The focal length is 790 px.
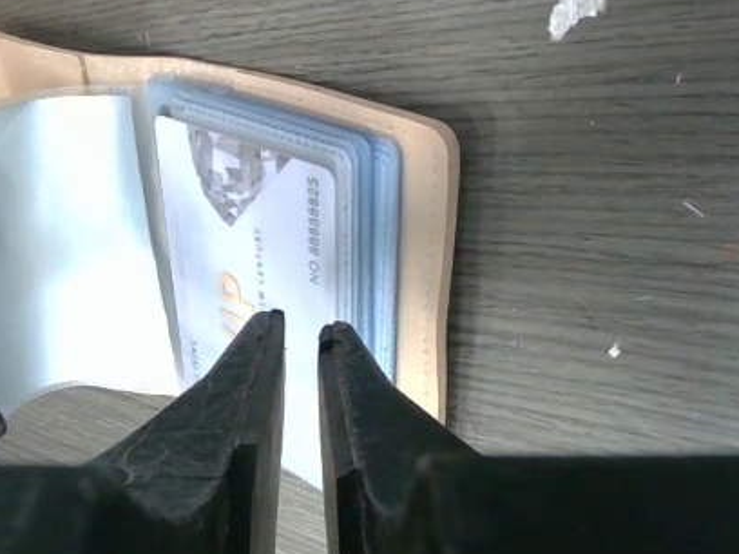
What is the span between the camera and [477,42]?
0.137 meters

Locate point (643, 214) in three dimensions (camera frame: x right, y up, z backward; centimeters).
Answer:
(4.6, 1.1, -13.5)

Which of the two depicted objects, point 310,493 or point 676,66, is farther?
point 310,493

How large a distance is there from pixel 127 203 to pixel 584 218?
11.4 centimetres

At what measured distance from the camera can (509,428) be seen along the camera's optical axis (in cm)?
17.5

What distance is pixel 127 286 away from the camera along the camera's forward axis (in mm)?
209

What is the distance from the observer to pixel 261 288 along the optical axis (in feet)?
0.587

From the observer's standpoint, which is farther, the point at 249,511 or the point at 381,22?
the point at 381,22

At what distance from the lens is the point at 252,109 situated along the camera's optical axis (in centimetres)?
16.4

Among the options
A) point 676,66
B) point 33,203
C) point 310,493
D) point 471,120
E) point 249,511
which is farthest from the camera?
point 310,493

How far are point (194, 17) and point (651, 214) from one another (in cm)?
10.5

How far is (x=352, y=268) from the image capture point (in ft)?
0.528

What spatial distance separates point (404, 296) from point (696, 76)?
68mm

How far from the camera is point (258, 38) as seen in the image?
165mm

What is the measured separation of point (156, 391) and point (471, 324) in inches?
4.23

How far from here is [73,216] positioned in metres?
0.195

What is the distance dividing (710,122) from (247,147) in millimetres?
88

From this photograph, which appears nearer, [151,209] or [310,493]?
[151,209]

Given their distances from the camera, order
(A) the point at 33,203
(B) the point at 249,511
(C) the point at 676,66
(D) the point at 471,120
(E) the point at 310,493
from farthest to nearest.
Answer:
(E) the point at 310,493, (A) the point at 33,203, (D) the point at 471,120, (C) the point at 676,66, (B) the point at 249,511

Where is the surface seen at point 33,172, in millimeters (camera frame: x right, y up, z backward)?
(-83, 26, -187)

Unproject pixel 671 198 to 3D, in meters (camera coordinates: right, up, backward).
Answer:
(0.049, 0.013, -0.131)

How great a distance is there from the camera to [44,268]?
199mm

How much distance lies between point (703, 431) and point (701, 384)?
1.0cm
